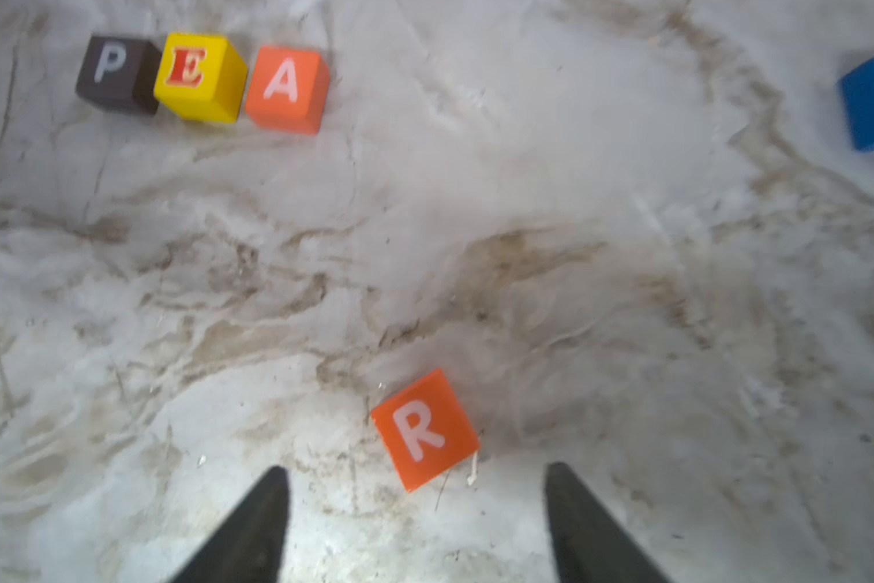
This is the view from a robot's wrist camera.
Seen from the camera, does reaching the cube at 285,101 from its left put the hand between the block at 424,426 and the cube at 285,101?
no
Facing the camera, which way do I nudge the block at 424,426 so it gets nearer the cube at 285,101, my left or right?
right
